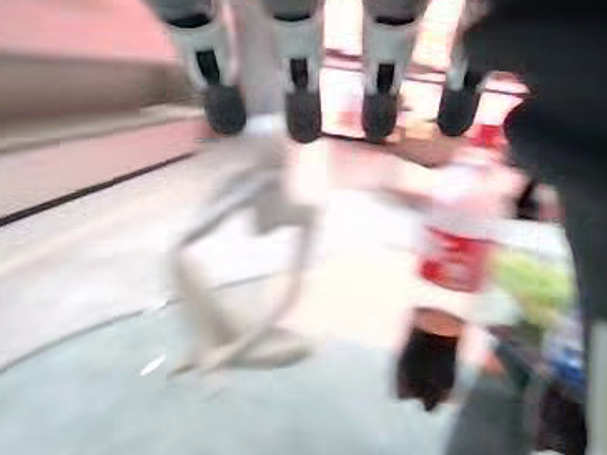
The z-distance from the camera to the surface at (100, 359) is 41.5 cm.
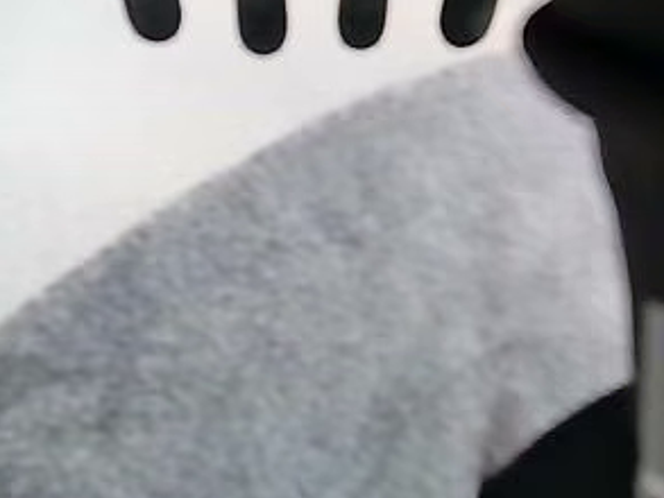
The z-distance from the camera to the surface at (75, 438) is 57.7 cm.
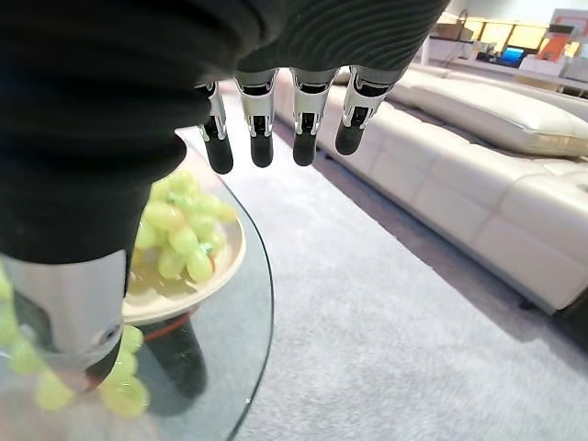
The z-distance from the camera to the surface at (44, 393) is 17.5 cm.
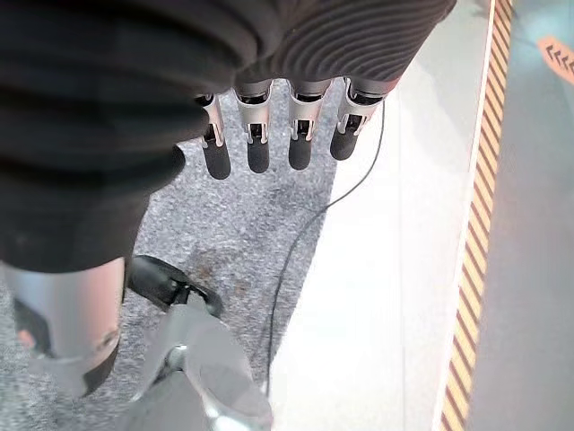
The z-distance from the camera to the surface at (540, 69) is 104.9 cm.
